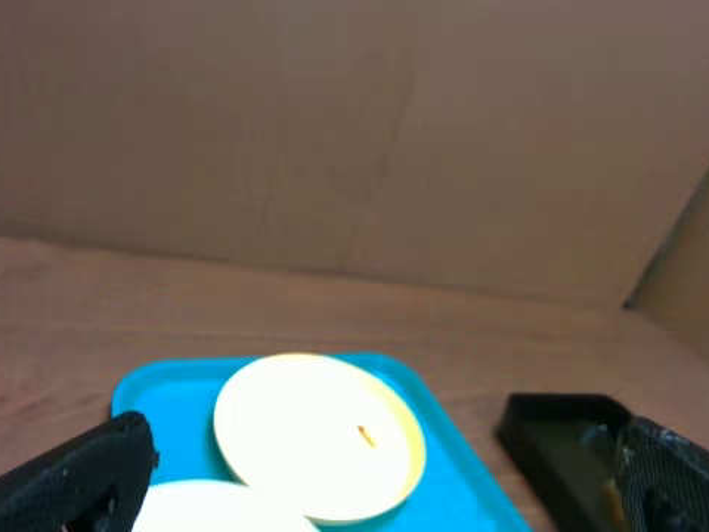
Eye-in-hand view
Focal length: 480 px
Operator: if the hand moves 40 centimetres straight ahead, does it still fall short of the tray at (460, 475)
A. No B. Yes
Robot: A
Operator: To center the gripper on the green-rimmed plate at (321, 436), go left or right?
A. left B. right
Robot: A
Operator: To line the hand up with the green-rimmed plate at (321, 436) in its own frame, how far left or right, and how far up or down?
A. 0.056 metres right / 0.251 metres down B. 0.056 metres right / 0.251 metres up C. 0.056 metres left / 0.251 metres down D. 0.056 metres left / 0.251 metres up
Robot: C
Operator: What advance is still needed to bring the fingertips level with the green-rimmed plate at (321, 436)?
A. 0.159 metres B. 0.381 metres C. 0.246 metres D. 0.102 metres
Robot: C
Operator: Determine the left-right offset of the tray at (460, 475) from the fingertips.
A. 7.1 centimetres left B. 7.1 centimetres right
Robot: B
